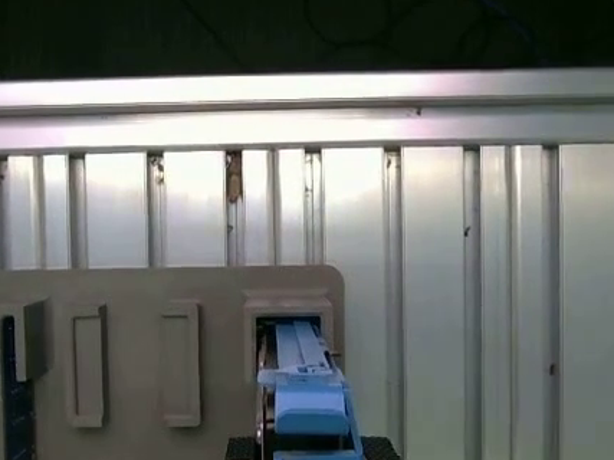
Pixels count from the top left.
depth at the spot at 115,286	27.7 cm.
depth at the blue rail located at 315,411	13.4 cm.
depth at the spot at 542,439	29.7 cm.
depth at the spot at 360,427	28.9 cm.
depth at the spot at 594,342	29.8 cm.
depth at the spot at 144,72	111.7 cm.
camera range to the spot at 23,38	110.8 cm.
